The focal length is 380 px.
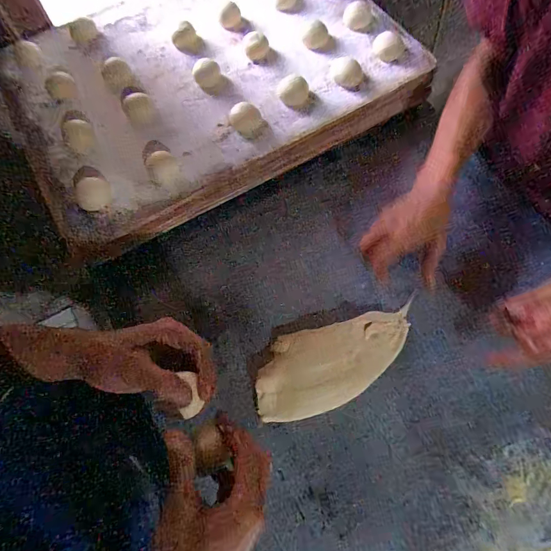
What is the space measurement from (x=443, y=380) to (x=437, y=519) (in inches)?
5.89

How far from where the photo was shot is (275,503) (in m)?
0.44

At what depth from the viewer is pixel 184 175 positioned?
51.8cm

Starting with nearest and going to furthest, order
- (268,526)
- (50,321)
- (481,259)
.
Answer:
1. (268,526)
2. (50,321)
3. (481,259)

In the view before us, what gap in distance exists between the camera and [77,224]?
1.626 feet

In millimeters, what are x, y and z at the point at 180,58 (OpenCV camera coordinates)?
(-158, -361, 603)

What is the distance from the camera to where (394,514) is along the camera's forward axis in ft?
1.44

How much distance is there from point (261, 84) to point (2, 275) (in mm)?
455

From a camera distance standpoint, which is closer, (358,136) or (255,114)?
(255,114)

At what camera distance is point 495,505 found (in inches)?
17.30

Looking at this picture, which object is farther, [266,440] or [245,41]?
[245,41]

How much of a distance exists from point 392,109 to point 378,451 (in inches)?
19.57

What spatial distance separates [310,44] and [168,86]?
23.8 cm

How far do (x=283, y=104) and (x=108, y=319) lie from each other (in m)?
0.40

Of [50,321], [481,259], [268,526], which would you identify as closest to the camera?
[268,526]

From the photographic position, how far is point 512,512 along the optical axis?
43.8 cm

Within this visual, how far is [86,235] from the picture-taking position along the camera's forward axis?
0.50 meters

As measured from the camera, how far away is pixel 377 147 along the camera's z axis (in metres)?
0.61

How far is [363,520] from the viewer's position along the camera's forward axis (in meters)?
0.44

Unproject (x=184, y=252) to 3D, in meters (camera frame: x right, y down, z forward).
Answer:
(-0.129, -0.035, 0.529)

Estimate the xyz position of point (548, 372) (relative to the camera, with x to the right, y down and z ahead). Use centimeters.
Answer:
(33.5, 11.7, 47.5)

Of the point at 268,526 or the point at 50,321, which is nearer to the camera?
the point at 268,526

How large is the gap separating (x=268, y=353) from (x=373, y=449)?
0.17 meters
